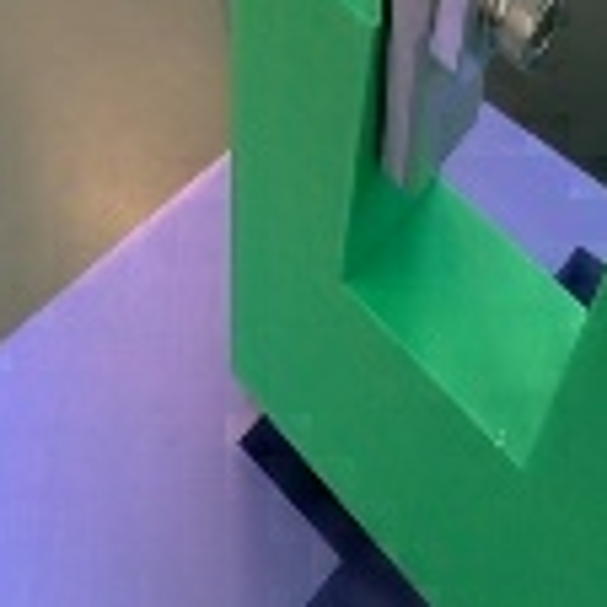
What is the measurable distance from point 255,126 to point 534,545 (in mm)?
75

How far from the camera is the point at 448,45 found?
0.373ft

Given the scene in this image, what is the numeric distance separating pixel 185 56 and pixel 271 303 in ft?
0.74

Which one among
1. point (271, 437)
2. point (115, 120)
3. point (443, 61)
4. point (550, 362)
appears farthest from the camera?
point (115, 120)

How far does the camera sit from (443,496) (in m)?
0.16

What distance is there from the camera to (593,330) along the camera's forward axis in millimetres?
117

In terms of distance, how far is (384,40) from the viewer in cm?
12.5

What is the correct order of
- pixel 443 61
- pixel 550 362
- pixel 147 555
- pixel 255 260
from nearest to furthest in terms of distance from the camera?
pixel 443 61
pixel 550 362
pixel 255 260
pixel 147 555

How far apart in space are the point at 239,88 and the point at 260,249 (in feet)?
0.10

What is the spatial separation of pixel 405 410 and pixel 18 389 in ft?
0.36

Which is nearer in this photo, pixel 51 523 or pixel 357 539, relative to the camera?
pixel 51 523

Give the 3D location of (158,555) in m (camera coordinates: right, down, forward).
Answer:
(-0.034, 0.044, 0.197)

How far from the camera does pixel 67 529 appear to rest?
0.20 m

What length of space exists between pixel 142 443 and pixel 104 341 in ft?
0.09

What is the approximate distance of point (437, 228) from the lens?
0.17 m

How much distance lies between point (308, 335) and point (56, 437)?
7.6 centimetres

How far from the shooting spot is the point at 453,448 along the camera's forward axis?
0.15 meters

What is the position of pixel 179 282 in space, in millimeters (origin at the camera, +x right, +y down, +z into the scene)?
(-35, -5, 239)

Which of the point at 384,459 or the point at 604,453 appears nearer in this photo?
the point at 604,453

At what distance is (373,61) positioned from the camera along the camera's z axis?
12.6 cm

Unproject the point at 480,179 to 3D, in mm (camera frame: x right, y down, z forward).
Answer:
(56, -30, 266)

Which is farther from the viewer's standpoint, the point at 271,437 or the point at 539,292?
the point at 271,437

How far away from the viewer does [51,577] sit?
193 mm
